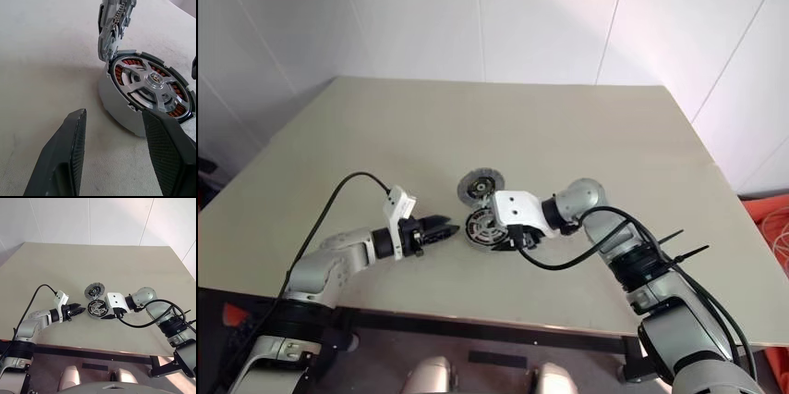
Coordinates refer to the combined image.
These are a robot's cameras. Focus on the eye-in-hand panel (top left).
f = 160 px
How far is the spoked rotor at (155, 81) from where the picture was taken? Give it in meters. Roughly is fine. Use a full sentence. Measured from the camera, the spoked rotor at (155, 81) is 0.14 metres away.
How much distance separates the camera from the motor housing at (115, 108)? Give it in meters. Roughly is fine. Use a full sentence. The camera sees the motor housing at (115, 108) at a depth of 0.13 metres.
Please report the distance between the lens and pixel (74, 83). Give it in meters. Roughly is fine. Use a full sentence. The depth at pixel (74, 83) is 0.15 metres.
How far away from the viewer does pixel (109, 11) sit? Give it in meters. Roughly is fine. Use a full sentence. In this image, the depth of pixel (109, 11) is roughly 0.11 metres.
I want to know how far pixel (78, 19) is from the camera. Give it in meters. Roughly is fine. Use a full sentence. Looking through the camera, pixel (78, 19) is about 0.24 metres away.
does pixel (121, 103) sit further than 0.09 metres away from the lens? yep
